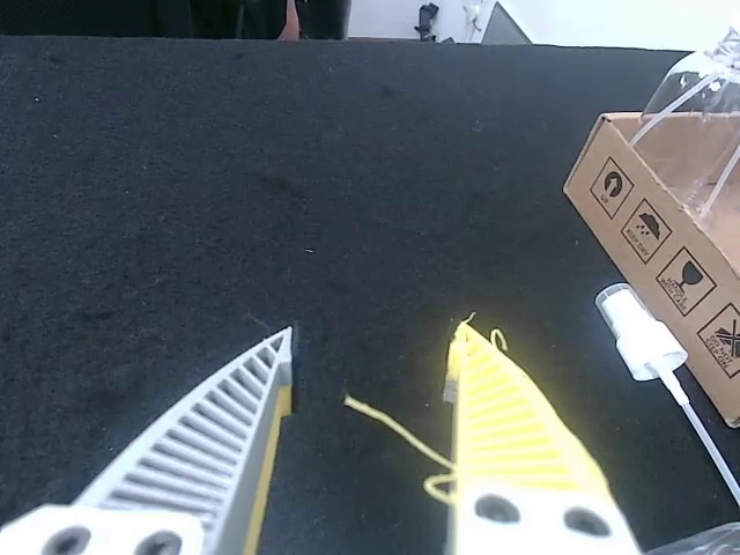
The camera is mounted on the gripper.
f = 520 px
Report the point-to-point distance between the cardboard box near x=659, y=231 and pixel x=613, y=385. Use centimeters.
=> 8.2 cm
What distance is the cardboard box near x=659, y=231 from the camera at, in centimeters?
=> 26.2 cm
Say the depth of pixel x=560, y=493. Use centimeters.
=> 8.0 cm
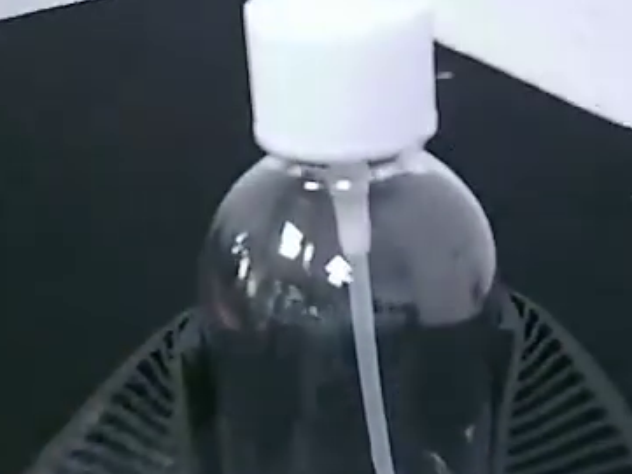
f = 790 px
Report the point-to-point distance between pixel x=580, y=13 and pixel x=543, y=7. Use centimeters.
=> 2.1 cm
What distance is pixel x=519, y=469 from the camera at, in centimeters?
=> 9.2 cm
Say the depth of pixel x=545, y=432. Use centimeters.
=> 9.6 cm
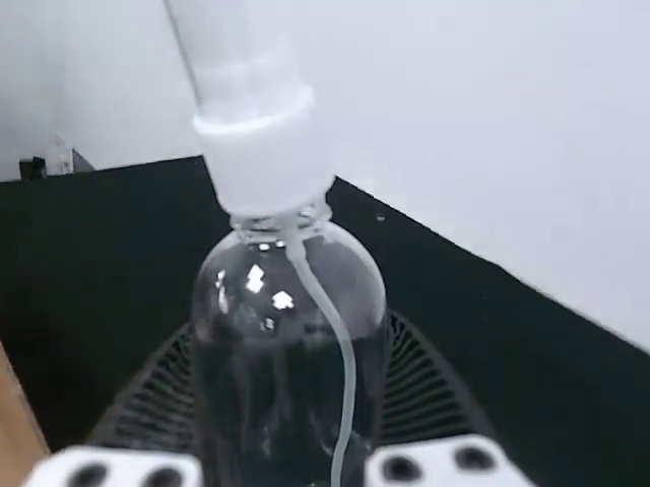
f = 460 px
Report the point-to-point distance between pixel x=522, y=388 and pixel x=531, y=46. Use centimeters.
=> 23.6 cm
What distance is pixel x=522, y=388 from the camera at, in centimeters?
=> 28.1 cm
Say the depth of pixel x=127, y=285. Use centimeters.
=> 29.4 cm
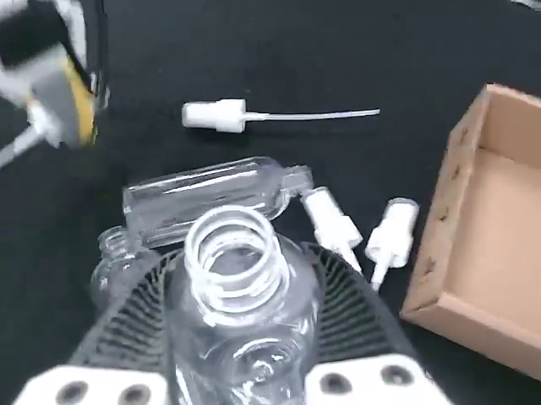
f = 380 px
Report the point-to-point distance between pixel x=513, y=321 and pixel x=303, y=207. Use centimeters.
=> 14.2 cm
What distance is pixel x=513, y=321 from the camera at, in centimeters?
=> 22.8 cm
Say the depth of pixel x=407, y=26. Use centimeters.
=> 32.5 cm
